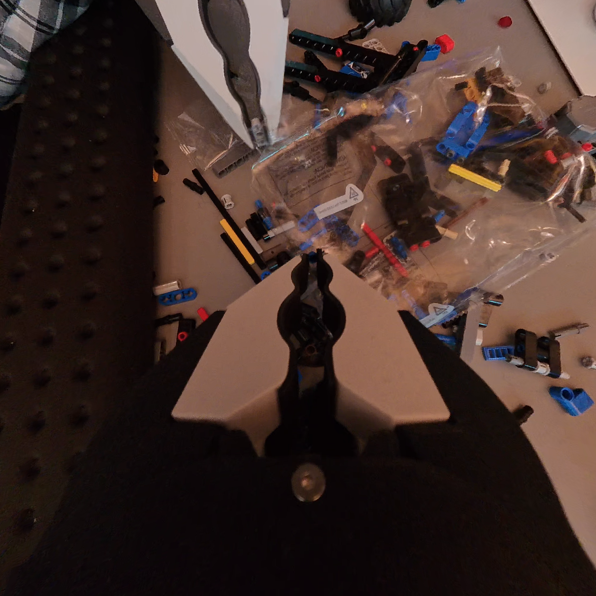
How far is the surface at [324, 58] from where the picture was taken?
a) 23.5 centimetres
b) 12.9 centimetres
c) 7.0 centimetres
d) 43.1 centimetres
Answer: a
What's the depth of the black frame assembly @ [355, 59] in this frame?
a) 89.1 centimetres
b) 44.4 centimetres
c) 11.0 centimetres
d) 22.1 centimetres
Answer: d
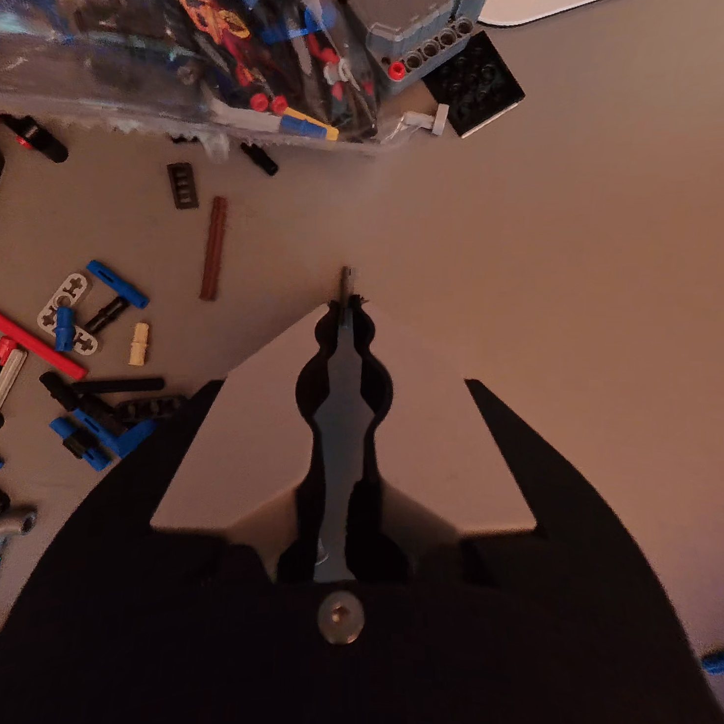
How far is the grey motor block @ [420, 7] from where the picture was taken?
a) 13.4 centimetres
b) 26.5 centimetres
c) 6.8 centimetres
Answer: a
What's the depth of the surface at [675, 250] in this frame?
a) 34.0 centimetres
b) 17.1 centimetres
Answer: b
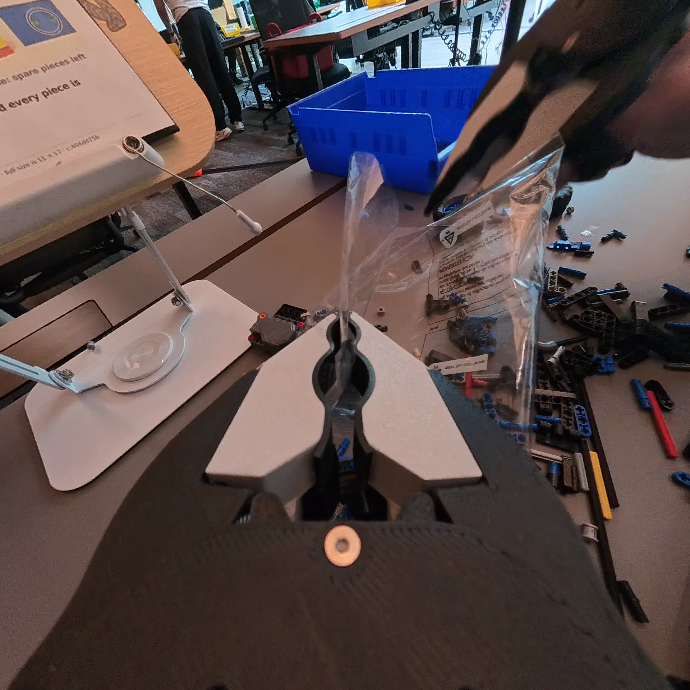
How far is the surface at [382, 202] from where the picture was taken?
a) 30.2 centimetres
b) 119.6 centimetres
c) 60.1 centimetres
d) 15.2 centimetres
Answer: d
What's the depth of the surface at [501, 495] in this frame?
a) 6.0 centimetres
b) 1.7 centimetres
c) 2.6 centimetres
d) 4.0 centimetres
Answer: a
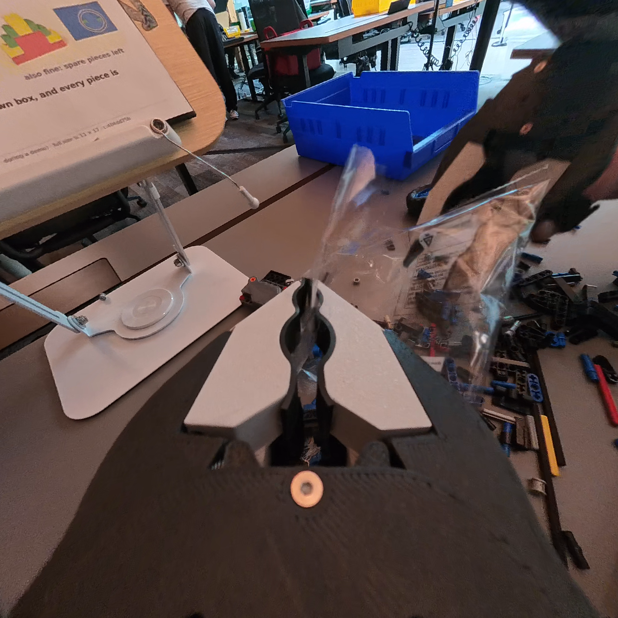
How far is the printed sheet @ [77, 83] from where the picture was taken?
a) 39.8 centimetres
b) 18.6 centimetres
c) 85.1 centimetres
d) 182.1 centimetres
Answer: b
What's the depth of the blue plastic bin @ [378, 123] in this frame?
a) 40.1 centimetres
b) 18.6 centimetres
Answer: a
